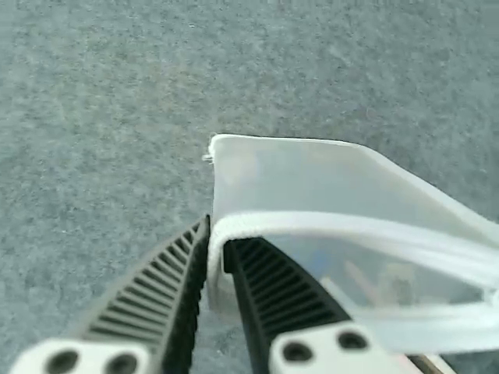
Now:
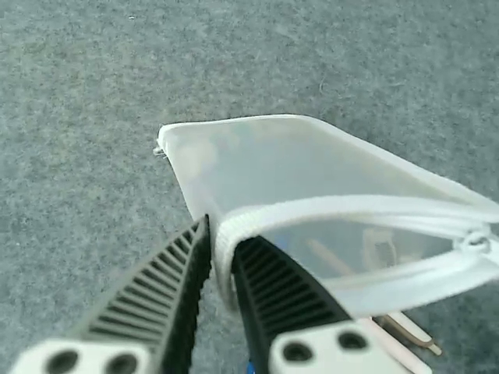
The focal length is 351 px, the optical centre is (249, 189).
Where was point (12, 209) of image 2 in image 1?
[60, 198]
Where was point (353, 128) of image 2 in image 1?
[396, 155]
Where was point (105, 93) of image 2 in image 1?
[160, 96]
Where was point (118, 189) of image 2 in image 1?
[162, 190]
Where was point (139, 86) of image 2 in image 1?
[193, 92]
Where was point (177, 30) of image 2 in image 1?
[234, 43]
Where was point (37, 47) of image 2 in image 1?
[101, 46]
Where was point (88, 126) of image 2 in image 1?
[140, 126]
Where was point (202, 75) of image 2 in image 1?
[253, 88]
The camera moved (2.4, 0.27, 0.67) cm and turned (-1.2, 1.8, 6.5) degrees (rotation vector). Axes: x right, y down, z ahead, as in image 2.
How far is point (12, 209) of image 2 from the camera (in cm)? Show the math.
Match in image 1: (60, 198)
Lens distortion: small
With the camera's turn undone = (60, 198) rotated by (1.2, -1.8, -6.5) degrees = (48, 213)
Parallax in x = 48 - 12 = 36 px
Pixels from centre = 48 - 249 = -201 px
Depth = (focal length × move right - pixels from centre × move ahead) / parallax = (351 × 2.4 - (-201) × 0.67) / 36 = (842.4 - (-134.67)) / 36 = 977.07 / 36 = 27.1 cm
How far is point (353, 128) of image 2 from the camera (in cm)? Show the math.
Match in image 1: (396, 155)
Lens distortion: small
With the camera's turn undone = (396, 155) rotated by (1.2, -1.8, -6.5) degrees = (378, 132)
Parallax in x = 378 - 353 = 25 px
Pixels from centre = 378 - 249 = 129 px
Depth = (focal length × move right - pixels from centre × move ahead) / parallax = (351 × 2.4 - 129 × 0.67) / 25 = (842.4 - 86.43) / 25 = 755.97 / 25 = 30.2 cm
